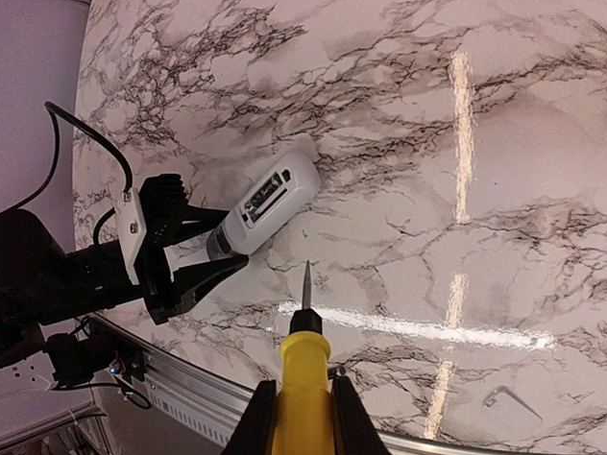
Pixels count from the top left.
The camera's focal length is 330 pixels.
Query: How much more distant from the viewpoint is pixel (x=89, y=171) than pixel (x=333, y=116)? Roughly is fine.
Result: about 23 centimeters
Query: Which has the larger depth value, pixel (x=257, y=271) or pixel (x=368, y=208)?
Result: pixel (x=257, y=271)
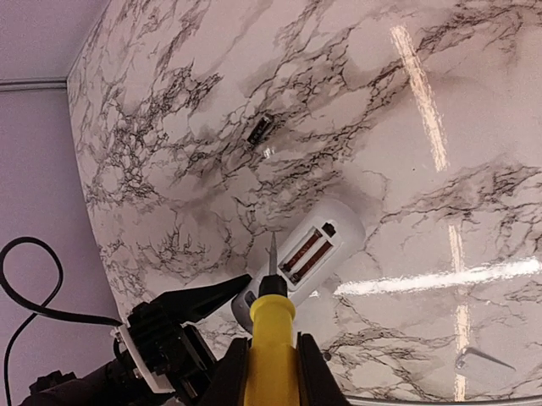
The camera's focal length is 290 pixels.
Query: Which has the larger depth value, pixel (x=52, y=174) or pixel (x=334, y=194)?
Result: pixel (x=52, y=174)
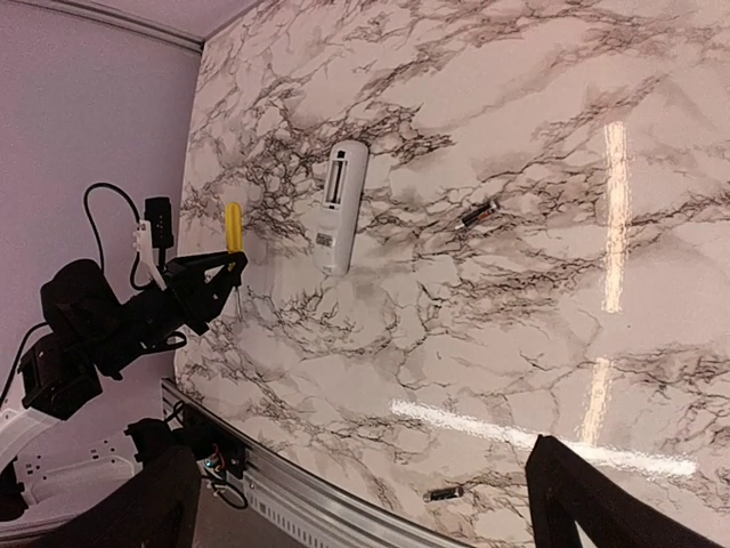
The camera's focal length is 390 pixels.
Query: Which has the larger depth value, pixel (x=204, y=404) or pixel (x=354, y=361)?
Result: pixel (x=204, y=404)
